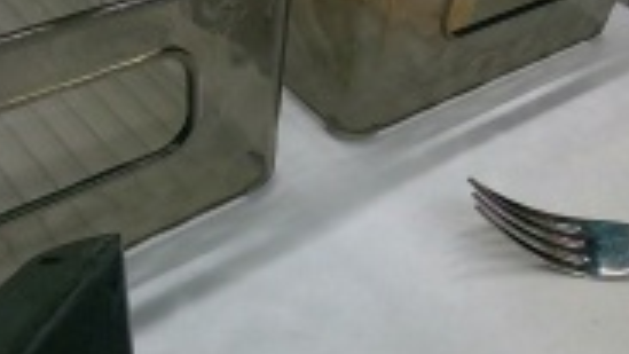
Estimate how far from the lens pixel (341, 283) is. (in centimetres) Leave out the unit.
20.7
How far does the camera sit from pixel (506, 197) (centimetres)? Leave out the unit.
23.5
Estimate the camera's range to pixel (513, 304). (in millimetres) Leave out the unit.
207
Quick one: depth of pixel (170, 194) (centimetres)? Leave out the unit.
20.5
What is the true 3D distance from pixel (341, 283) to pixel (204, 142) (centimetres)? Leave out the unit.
5.4
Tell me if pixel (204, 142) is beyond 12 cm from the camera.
Yes
